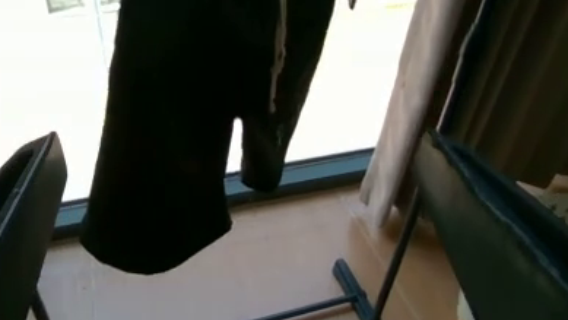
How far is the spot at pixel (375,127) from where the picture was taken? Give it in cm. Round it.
roughly 172 cm
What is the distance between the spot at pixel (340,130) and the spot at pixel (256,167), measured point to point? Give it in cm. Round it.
roughly 96 cm
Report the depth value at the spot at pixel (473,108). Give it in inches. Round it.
roughly 52 in
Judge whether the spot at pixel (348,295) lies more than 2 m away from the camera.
no
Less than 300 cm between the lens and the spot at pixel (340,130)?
yes
